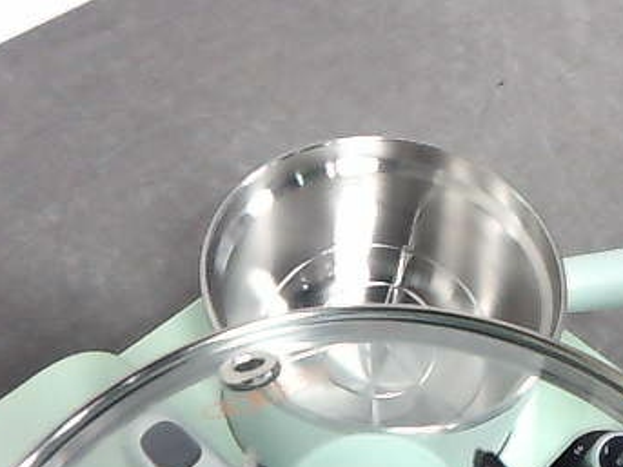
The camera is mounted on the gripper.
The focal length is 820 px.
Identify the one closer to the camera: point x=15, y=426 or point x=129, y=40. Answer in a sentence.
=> Point x=15, y=426 is in front.
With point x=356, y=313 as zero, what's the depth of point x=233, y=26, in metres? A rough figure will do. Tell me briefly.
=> 0.49 m farther.
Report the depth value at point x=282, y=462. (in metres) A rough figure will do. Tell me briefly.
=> Roughly 0.17 m.
